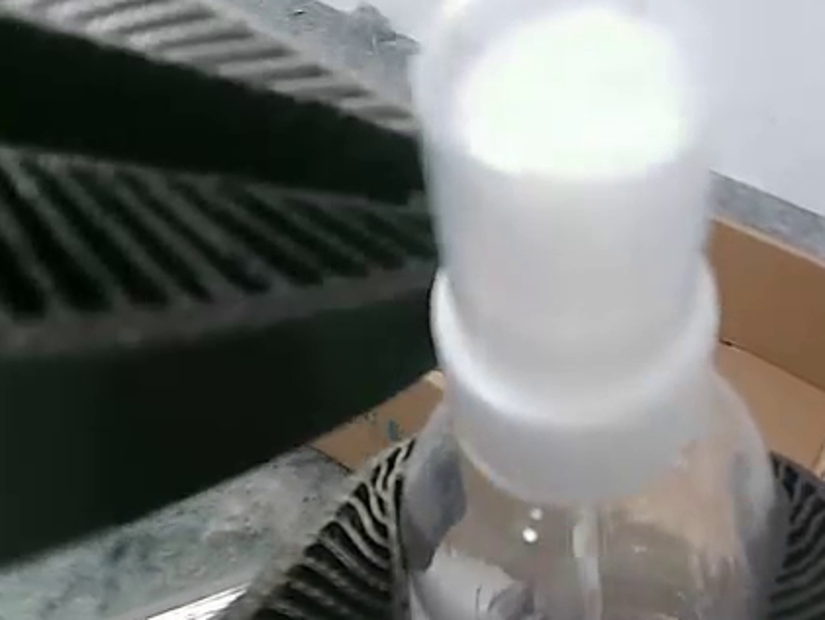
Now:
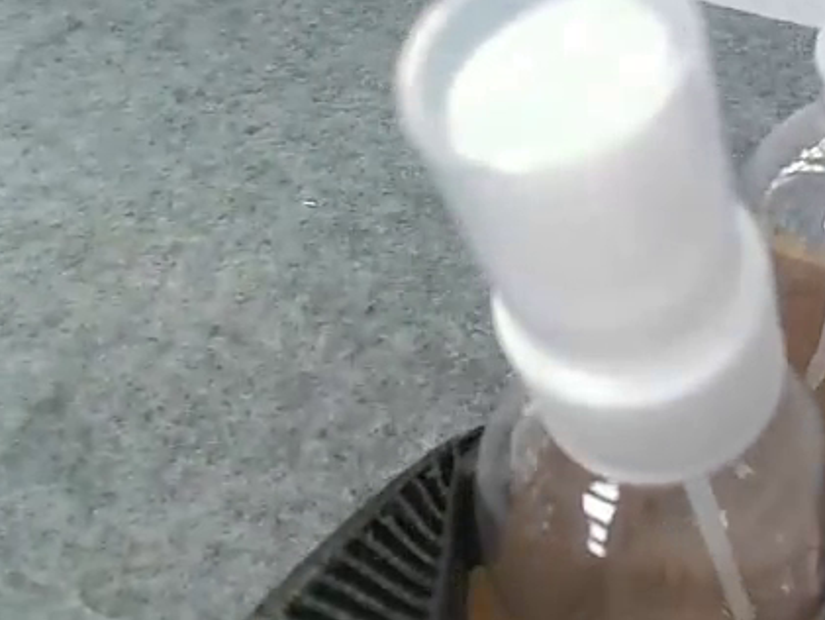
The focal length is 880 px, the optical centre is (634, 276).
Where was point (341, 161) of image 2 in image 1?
hidden
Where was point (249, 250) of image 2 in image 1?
hidden
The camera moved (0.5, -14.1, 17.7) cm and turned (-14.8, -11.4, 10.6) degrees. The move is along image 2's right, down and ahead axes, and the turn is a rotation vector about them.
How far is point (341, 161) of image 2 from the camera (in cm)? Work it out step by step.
Match in image 1: hidden, so can't triangulate
Depth by eye ≈ 28.5 cm
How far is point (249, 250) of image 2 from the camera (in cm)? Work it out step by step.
Match in image 1: hidden, so can't triangulate
Depth by eye ≈ 26.1 cm
